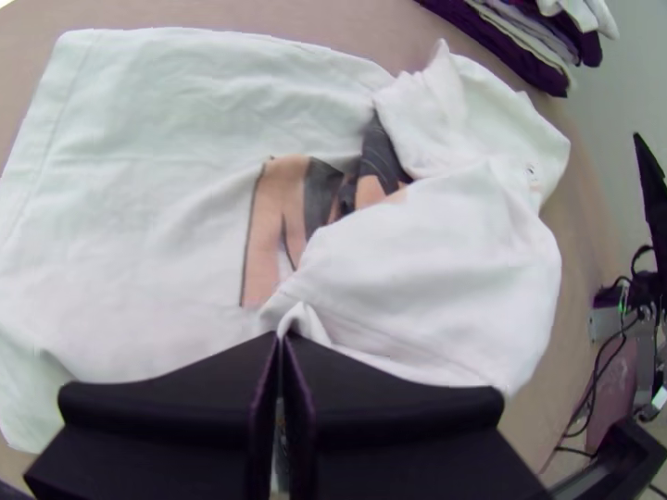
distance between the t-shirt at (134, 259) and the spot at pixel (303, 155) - 11.4 cm
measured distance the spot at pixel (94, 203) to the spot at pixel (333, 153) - 14.3 cm
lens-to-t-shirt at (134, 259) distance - 13.0 cm
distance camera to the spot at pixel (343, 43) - 23.4 cm
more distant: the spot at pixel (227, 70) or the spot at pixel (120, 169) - the spot at pixel (227, 70)
